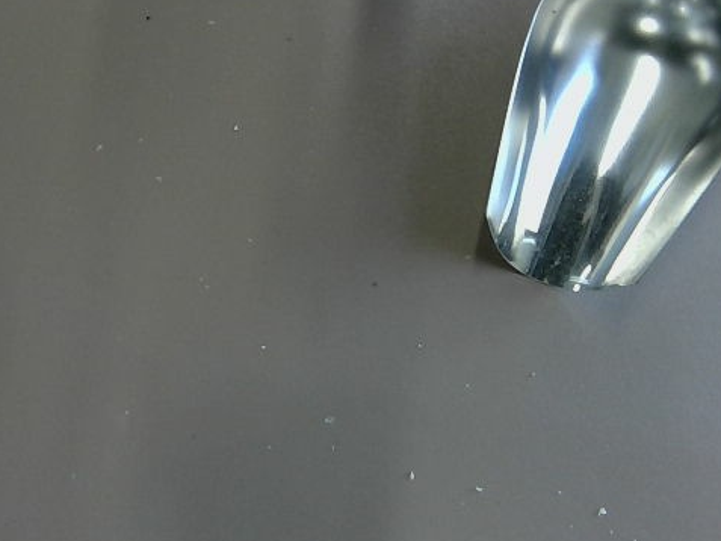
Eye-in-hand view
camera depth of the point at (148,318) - 12.5 inches.
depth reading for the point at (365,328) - 12.2 inches.
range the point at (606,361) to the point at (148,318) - 8.0 inches.
